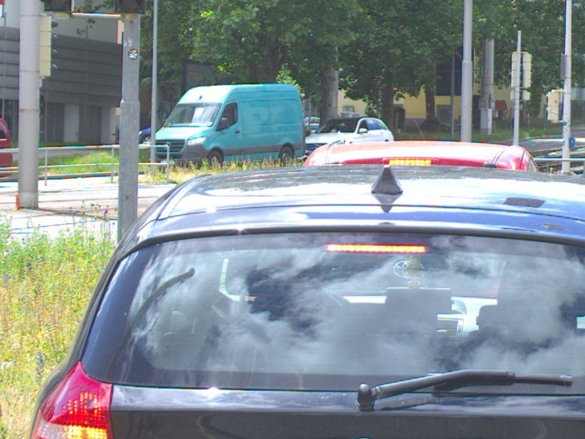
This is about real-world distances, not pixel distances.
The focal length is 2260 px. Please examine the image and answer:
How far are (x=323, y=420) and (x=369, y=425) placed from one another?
117 millimetres

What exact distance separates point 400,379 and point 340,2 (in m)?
68.4

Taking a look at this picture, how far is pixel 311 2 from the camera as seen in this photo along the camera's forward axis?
7131 centimetres

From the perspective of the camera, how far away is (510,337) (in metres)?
5.01

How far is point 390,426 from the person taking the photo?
14.2 ft

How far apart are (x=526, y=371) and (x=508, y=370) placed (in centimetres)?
4

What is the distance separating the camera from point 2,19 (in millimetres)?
71547

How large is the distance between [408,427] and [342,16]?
227ft

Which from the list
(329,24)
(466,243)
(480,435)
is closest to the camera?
(480,435)

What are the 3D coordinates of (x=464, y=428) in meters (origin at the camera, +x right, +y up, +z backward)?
(0.33, -0.40, -4.38)

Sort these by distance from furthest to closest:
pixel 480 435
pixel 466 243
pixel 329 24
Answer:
pixel 329 24
pixel 466 243
pixel 480 435

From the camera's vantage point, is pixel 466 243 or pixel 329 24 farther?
pixel 329 24

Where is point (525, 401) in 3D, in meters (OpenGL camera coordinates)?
(0.46, -0.36, -4.45)

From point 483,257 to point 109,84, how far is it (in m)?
75.3

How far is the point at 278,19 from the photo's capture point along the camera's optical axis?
70.5 m

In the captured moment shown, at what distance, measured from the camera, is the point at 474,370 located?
4.99 metres

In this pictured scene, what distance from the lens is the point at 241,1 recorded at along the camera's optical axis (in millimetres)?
70936

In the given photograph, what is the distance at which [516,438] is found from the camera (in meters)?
4.35

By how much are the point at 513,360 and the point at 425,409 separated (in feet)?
1.82

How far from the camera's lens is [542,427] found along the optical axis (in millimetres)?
4421

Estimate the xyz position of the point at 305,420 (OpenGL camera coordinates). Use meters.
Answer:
(0.03, -0.39, -4.39)

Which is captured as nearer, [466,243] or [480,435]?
[480,435]
